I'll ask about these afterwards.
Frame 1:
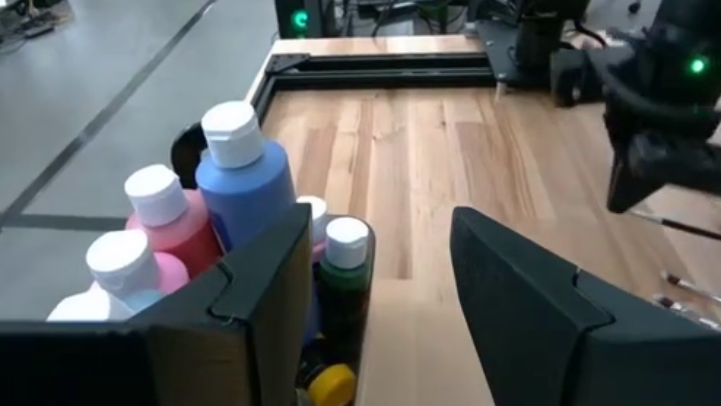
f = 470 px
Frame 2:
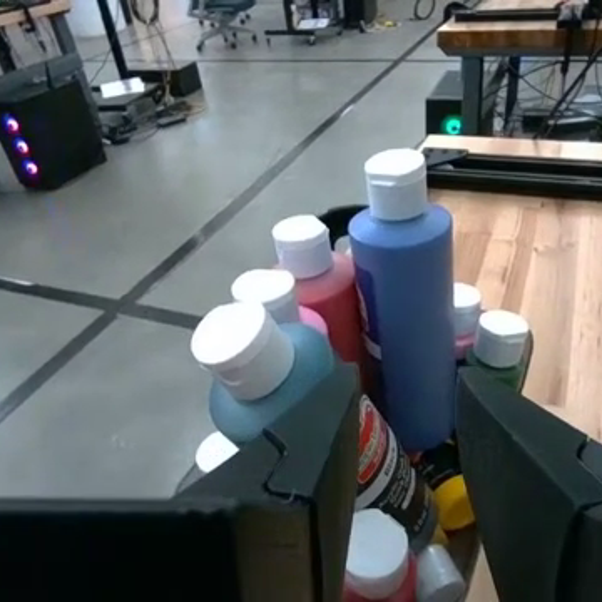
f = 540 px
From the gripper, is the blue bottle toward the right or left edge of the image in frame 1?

left

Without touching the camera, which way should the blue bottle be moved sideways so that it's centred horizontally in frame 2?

left

